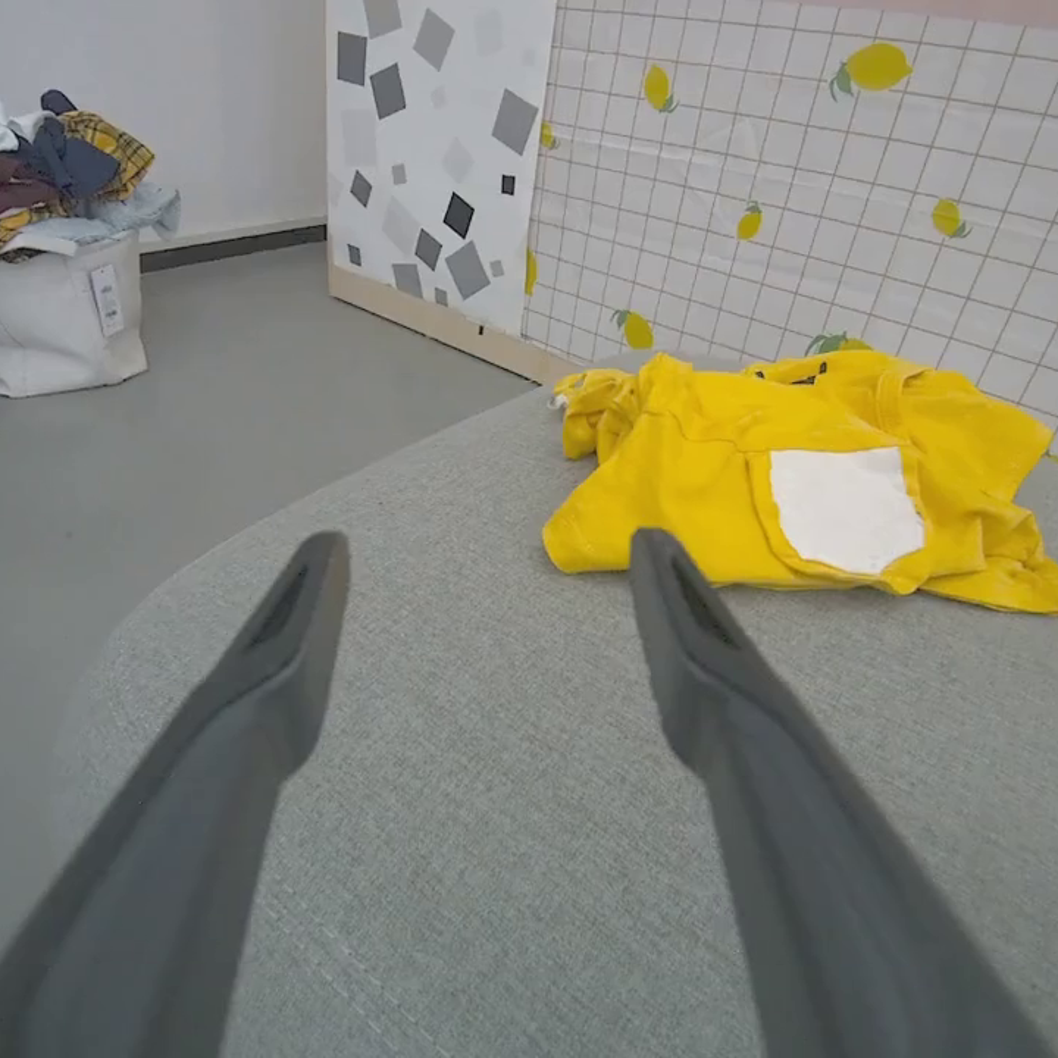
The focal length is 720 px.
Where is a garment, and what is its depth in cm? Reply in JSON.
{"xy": [832, 482], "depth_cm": 31.2}
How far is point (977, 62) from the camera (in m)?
0.754
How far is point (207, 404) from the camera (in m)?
1.260
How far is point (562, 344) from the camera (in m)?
1.266
